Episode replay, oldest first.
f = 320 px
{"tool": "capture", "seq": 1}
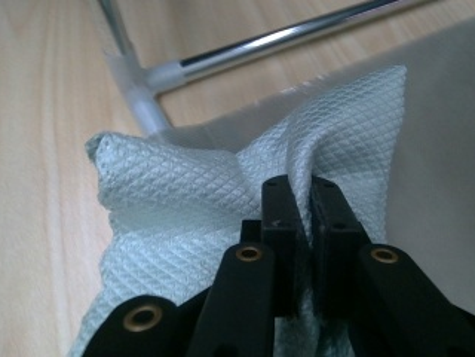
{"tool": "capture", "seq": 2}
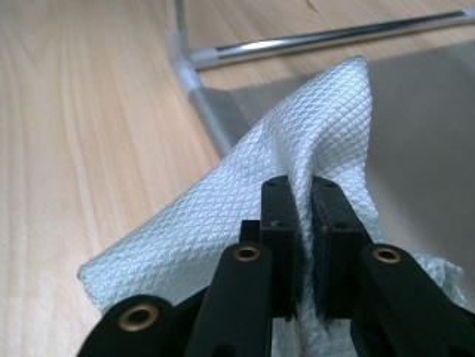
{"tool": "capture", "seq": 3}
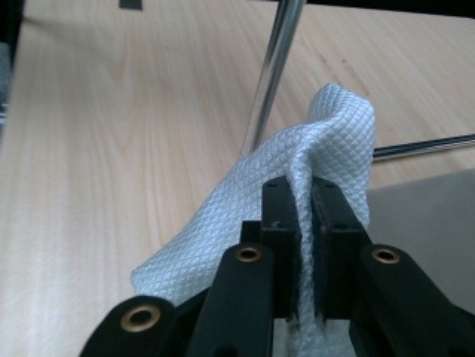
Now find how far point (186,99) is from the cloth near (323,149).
About 0.176 metres.
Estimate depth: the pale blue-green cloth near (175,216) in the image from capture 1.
About 0.095 metres.
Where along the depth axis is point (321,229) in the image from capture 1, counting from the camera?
About 0.074 metres.
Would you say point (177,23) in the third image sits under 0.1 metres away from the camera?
No.
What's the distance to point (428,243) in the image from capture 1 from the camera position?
About 0.117 metres.
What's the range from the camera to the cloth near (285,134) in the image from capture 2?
About 0.100 metres.
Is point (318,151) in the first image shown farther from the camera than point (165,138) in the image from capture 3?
No.
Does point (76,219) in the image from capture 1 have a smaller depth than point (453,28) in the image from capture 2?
Yes.
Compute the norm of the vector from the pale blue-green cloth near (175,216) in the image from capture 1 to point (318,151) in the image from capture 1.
About 0.046 metres.
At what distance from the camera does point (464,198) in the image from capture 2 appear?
About 0.150 metres.
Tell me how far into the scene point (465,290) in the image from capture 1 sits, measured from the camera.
About 0.109 metres.
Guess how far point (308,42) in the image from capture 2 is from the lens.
About 0.216 metres.
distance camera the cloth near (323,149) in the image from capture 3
About 0.101 metres.
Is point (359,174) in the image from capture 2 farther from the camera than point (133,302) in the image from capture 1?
Yes.
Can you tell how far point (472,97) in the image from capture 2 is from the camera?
About 0.199 metres.
